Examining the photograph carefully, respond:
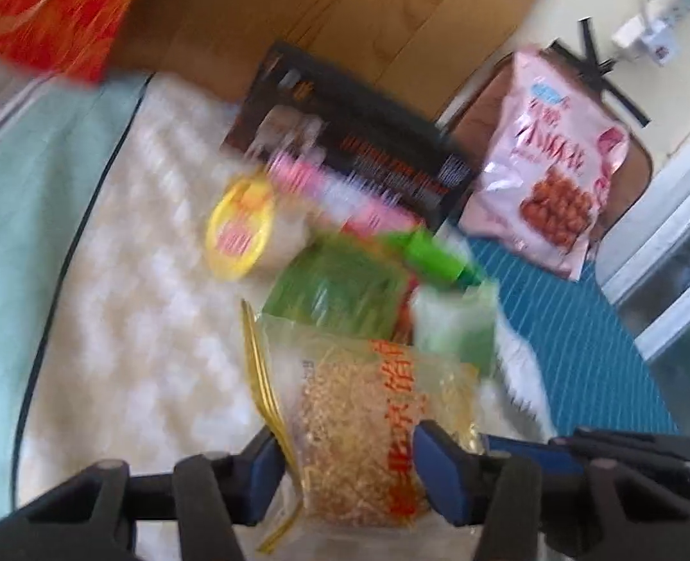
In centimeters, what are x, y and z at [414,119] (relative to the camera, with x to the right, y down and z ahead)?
(7.3, -17.4, 48.8)

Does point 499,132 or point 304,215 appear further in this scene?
point 499,132

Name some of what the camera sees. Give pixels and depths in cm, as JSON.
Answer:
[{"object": "black box", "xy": [347, 137], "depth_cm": 37.0}, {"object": "blue striped cloth", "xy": [572, 329], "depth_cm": 45.8}, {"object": "pink snack bag", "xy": [548, 169], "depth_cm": 49.2}, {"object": "yellow-lidded cup", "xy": [242, 224], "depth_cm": 24.5}, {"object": "green packet", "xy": [339, 280], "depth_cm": 26.1}, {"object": "white quilted bed", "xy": [143, 329], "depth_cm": 19.4}]

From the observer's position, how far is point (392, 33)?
463 millimetres

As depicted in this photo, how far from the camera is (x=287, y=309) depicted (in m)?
0.244

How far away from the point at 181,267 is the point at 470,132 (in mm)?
435

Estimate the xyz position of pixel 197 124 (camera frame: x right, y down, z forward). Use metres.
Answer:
(-0.120, -0.128, 0.362)

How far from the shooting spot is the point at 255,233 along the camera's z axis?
9.46 inches

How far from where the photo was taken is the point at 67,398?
0.468 feet

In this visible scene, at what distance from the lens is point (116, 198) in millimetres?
244

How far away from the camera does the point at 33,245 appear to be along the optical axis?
0.585 ft

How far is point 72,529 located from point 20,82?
0.348m

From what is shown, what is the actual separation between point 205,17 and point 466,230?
0.357m

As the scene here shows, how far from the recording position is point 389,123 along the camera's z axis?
0.371m

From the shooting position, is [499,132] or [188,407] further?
[499,132]

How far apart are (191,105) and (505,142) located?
13.03 inches

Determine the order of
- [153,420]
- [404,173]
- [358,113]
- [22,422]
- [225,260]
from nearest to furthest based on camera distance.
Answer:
[22,422] → [153,420] → [225,260] → [358,113] → [404,173]

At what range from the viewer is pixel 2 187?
191mm
